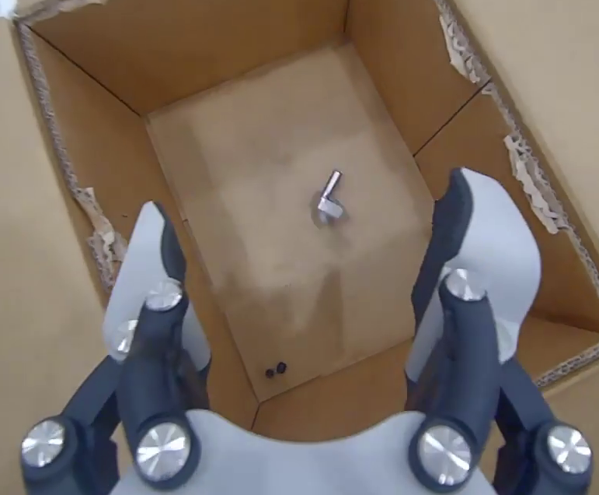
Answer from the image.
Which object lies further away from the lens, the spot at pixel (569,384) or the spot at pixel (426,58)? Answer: The spot at pixel (426,58)
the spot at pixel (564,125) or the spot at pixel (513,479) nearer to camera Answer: The spot at pixel (513,479)
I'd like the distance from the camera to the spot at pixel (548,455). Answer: Approximately 0.072m
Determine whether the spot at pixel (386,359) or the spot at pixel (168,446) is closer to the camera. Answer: The spot at pixel (168,446)
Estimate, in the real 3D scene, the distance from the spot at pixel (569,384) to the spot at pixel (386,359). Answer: Approximately 0.154m
